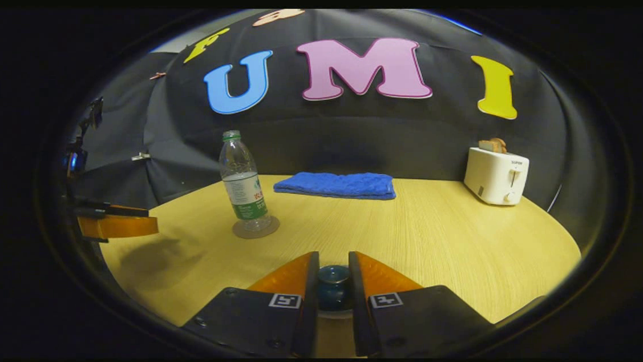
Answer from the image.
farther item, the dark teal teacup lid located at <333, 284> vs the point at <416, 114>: The point at <416, 114>.
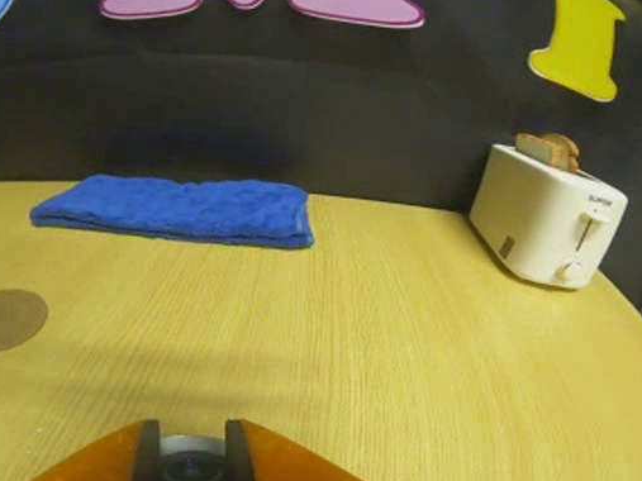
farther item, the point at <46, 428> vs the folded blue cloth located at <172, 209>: The folded blue cloth located at <172, 209>.
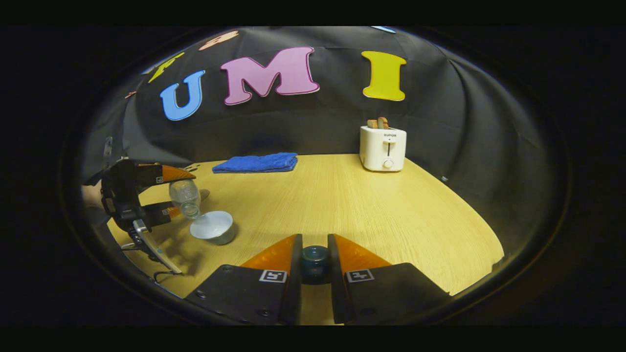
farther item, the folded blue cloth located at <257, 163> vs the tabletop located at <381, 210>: The folded blue cloth.
